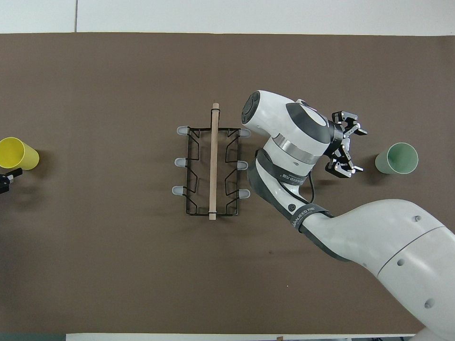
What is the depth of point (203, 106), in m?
0.879
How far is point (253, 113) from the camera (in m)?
0.603
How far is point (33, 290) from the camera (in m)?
0.816
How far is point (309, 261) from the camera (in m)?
0.834
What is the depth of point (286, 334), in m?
0.813
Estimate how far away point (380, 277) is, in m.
0.423
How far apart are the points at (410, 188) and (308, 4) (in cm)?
57.5
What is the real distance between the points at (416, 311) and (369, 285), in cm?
47.6
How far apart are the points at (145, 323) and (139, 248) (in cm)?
18.4
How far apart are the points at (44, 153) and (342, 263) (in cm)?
82.8
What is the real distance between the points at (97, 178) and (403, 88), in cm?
85.6
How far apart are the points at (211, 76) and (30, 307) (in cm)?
75.7
